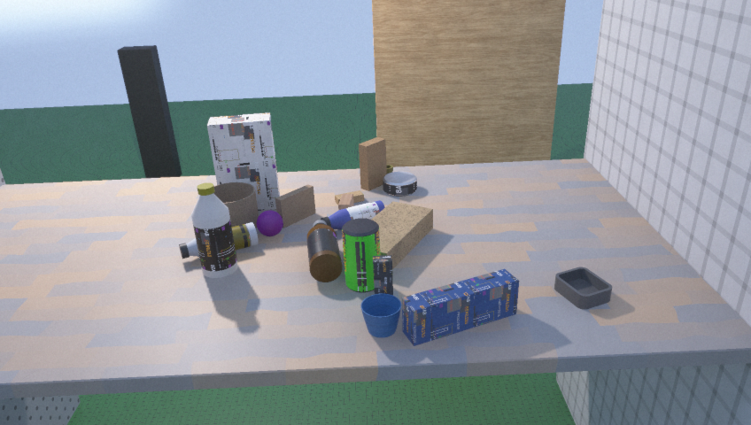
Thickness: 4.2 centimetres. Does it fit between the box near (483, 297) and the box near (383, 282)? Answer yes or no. yes
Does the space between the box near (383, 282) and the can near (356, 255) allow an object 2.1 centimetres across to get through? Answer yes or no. yes
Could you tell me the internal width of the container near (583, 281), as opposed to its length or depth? 5.7 centimetres
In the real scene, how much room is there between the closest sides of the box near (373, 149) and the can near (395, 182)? 1.4 centimetres
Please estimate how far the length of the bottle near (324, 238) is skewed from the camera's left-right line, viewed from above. 81 degrees
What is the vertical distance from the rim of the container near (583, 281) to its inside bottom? 2.1 centimetres
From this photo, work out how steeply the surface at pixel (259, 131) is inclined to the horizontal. 90 degrees
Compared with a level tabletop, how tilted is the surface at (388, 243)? 1 degree
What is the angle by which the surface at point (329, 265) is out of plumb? 0 degrees
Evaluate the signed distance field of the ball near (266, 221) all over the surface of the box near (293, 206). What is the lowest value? 0.9 centimetres
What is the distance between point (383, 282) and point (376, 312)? 5.1 centimetres
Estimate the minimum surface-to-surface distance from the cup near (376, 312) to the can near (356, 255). 7.5 centimetres
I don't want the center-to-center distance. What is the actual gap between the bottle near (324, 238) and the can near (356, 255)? 0.8 centimetres
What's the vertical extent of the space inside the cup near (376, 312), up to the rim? 4.3 centimetres
